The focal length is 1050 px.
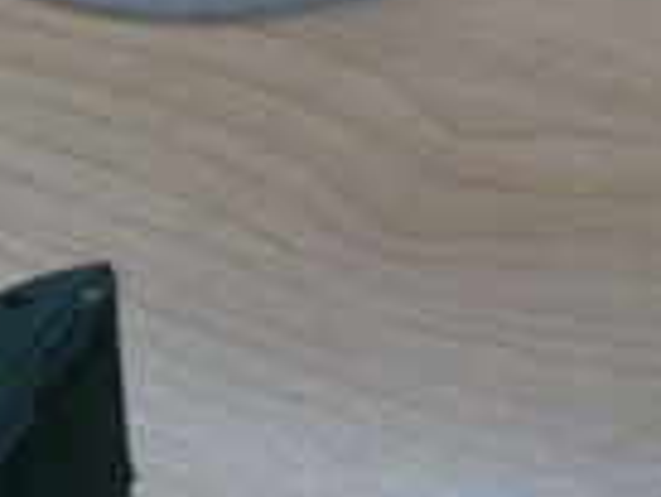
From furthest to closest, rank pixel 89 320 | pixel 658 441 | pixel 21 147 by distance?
pixel 21 147
pixel 658 441
pixel 89 320

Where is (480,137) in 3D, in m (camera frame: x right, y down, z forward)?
(0.028, -0.020, 0.191)

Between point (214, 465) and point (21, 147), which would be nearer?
point (214, 465)

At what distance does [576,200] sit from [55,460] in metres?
0.121

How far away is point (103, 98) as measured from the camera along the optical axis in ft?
0.669

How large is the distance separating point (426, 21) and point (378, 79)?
0.018 meters

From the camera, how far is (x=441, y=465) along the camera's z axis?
0.507ft

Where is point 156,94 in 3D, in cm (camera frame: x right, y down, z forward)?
(-3.3, -2.9, 20.3)

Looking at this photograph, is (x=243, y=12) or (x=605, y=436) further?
(x=243, y=12)

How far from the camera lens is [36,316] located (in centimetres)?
8.7

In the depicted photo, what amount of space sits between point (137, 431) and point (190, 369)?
0.042 ft

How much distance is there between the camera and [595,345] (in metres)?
0.164

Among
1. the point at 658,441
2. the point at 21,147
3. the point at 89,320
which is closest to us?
the point at 89,320

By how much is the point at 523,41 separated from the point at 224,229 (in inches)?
2.78

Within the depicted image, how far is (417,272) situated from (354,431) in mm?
31

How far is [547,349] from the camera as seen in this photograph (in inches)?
6.47

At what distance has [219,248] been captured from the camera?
181 millimetres

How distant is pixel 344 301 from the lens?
17.3 cm

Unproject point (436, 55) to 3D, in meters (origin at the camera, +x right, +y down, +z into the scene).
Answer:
(0.021, -0.037, 0.204)

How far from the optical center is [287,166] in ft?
0.624

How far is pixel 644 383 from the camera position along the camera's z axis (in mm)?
159

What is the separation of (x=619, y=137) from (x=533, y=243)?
29 mm

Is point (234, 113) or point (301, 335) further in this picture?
point (234, 113)
